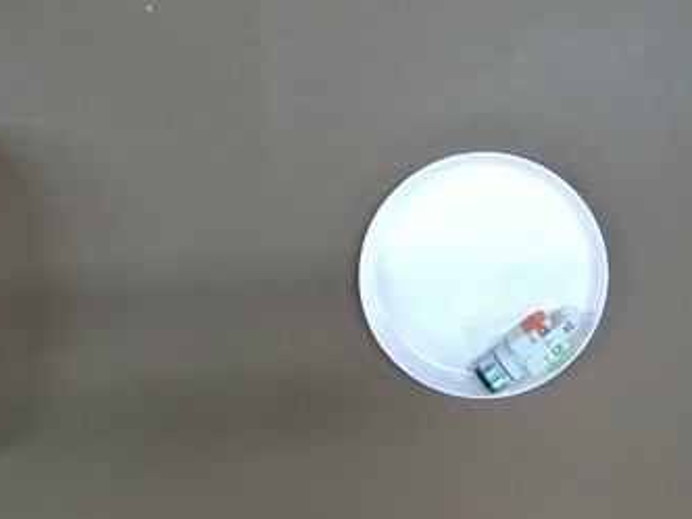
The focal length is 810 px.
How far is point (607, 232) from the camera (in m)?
0.608
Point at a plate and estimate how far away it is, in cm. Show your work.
Location: (482, 242)
Edge pixels: (359, 275), (607, 275)
Size in pixels = 607 − 359 = 248 px
Physical size ≈ 18.5 cm
Distance = focal length × physical size ÷ size in pixels = 810 × 18.5 ÷ 248 = 60.4 cm
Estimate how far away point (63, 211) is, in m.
0.616
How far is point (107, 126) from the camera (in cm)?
60.7
